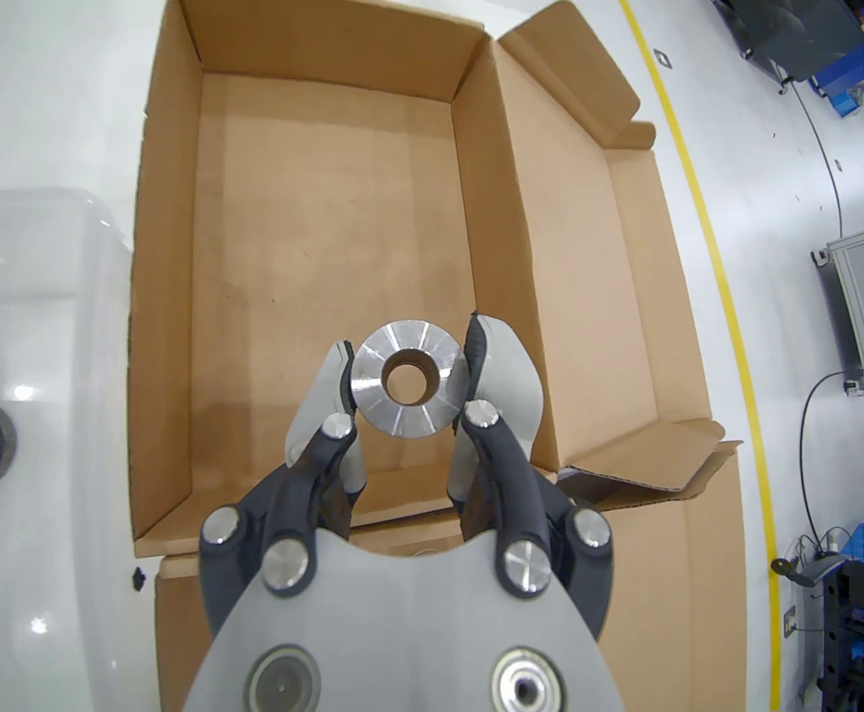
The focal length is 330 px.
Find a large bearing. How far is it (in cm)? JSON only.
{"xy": [415, 342], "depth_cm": 11.7}
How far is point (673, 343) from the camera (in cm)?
32.7
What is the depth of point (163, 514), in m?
0.153
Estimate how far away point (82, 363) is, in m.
0.108
